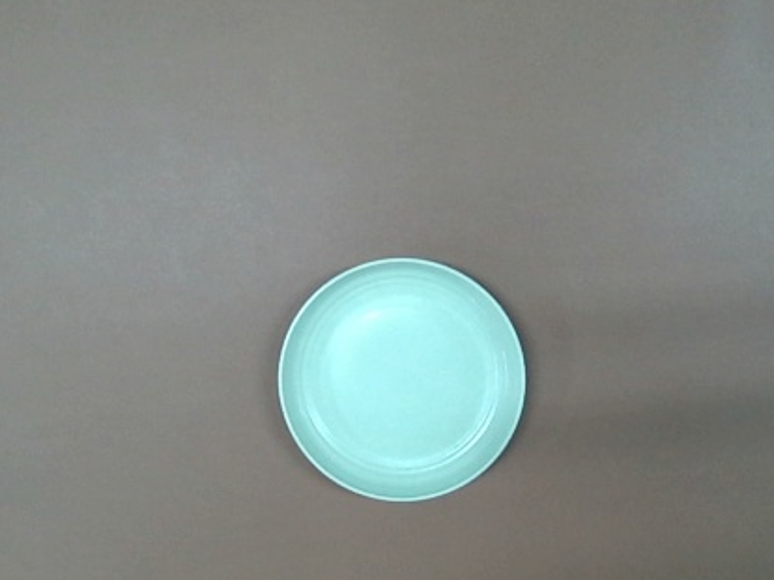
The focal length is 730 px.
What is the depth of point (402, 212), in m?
0.590
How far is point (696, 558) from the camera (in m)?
0.627
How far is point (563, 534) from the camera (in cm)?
62.7
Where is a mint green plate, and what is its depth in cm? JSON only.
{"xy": [401, 371], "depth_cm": 60.6}
